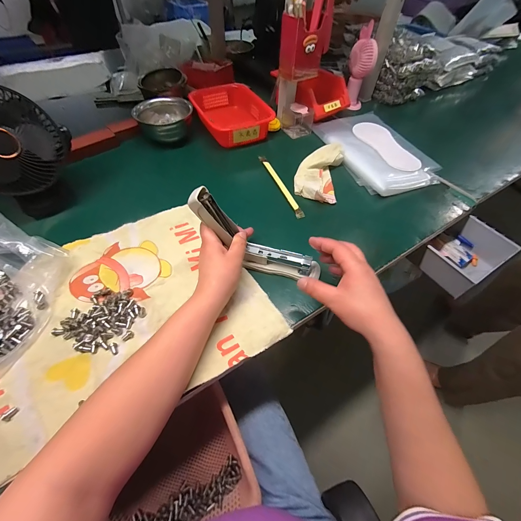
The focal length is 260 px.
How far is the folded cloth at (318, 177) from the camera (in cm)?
53.6
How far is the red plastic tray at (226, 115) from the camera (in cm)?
62.7
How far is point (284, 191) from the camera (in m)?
0.51
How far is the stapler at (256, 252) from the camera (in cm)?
36.9
